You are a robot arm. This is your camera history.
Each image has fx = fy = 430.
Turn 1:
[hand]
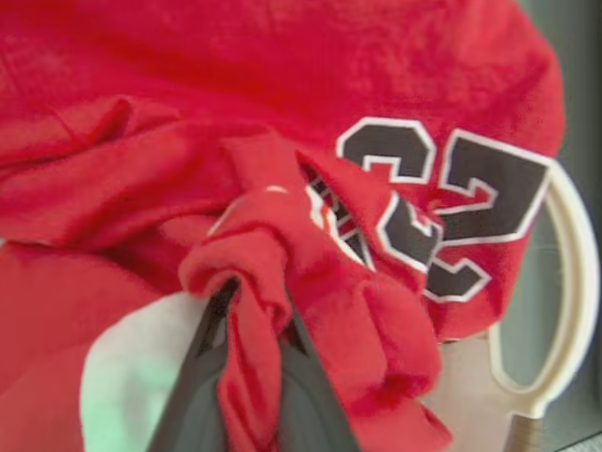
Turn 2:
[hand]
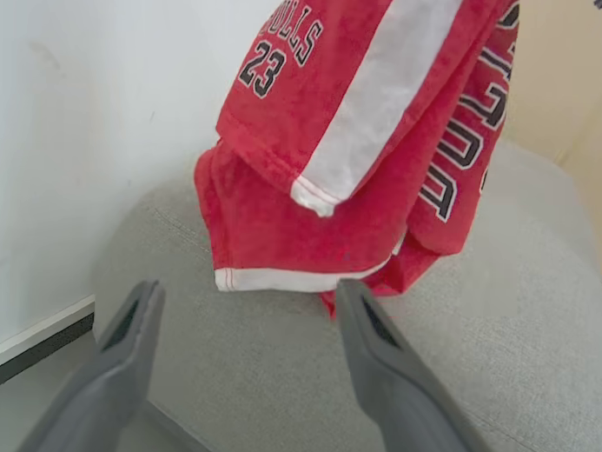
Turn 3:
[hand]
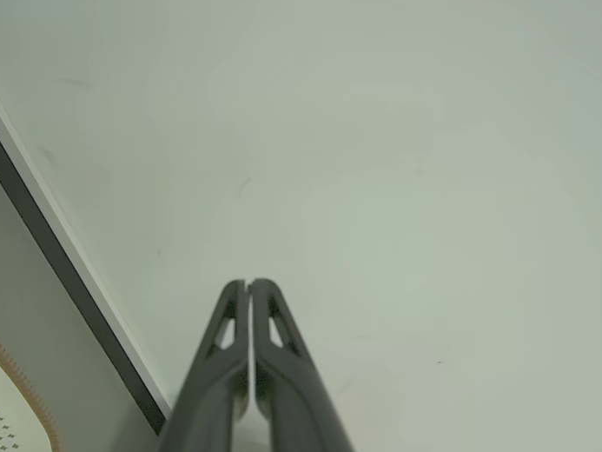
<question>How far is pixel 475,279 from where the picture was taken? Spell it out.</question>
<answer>sixty-eight centimetres</answer>
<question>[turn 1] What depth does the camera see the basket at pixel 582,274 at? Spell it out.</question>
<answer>sixteen centimetres</answer>
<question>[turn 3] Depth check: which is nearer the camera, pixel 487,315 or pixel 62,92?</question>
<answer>pixel 62,92</answer>
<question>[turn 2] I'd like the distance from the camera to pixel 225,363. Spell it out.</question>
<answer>thirty-nine centimetres</answer>
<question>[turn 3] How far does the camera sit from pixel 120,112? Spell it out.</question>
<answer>fifty-seven centimetres</answer>
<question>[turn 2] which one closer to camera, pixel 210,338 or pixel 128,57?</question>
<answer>pixel 210,338</answer>
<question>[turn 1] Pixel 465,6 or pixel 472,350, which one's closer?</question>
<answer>pixel 465,6</answer>
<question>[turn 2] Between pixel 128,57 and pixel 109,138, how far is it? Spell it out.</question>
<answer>nine centimetres</answer>
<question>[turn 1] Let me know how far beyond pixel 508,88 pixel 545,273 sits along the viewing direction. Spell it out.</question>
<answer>twenty centimetres</answer>
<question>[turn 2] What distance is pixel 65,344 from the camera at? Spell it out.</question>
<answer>fifty-seven centimetres</answer>
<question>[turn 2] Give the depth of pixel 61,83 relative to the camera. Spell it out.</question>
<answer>forty-one centimetres</answer>
